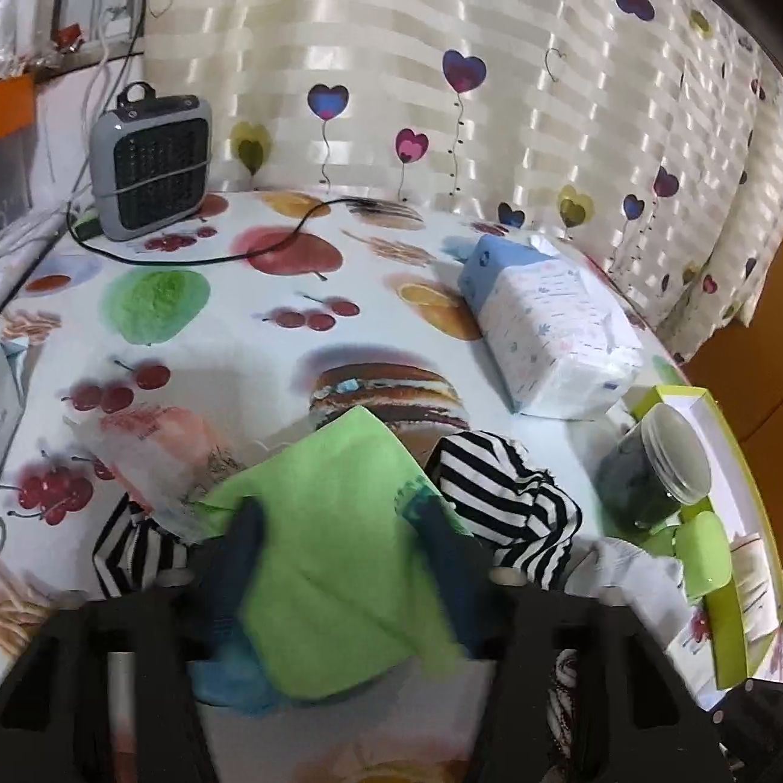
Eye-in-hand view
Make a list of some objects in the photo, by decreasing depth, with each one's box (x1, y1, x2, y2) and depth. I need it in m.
- gray portable heater: [90, 82, 211, 241], 0.226 m
- tissue pack: [460, 235, 643, 419], 0.179 m
- black white striped cloth: [426, 431, 582, 589], 0.140 m
- black white striped cloth: [92, 494, 188, 598], 0.116 m

